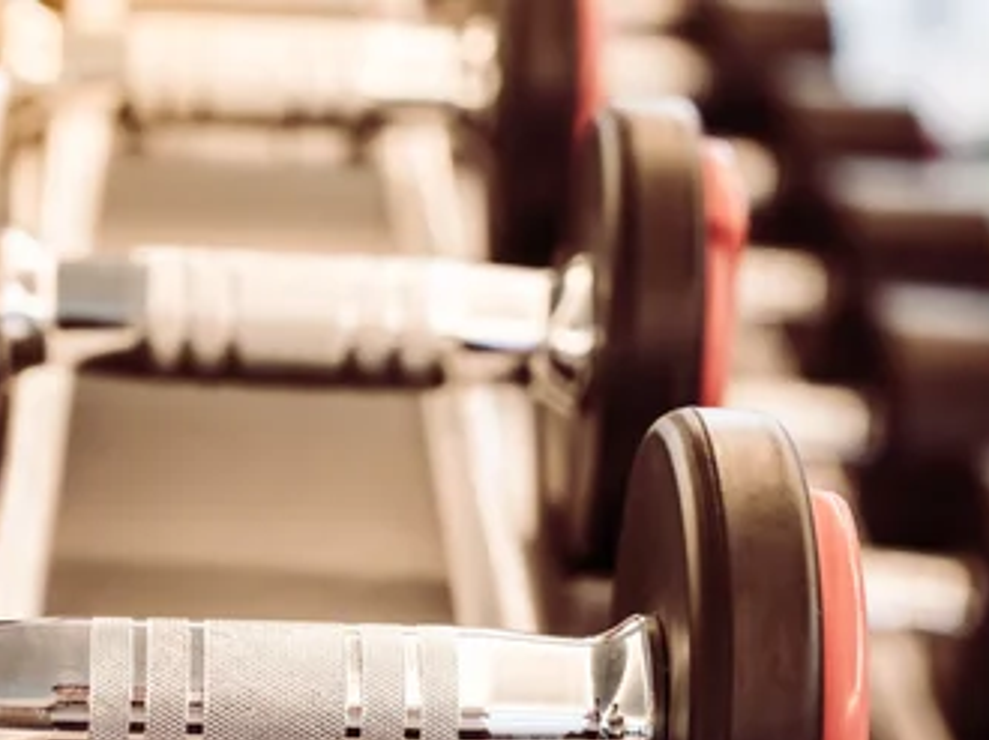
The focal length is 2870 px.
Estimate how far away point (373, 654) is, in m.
0.626
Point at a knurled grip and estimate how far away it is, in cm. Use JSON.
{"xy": [274, 705], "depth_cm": 61.9}
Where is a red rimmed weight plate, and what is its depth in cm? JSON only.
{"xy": [723, 714], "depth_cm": 58.8}
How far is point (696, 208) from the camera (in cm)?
76.4
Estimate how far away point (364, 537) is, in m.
0.877
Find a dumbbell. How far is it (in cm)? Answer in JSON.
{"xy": [274, 702], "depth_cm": 61.9}
